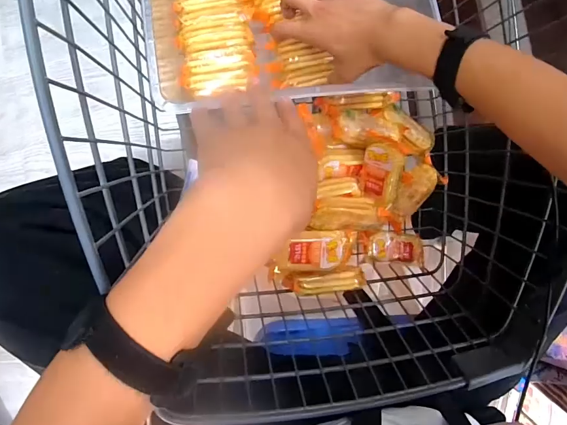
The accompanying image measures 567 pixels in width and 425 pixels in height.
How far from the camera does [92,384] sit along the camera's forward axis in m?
0.161

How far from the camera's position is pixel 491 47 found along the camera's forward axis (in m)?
0.260

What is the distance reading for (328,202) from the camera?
1.435ft

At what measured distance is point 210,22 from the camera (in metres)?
0.443

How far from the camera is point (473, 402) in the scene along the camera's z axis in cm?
41.8

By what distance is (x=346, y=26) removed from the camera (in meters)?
0.372

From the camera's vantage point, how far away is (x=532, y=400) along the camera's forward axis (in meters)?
0.668

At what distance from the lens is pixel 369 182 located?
18.33 inches

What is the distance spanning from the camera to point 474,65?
270mm
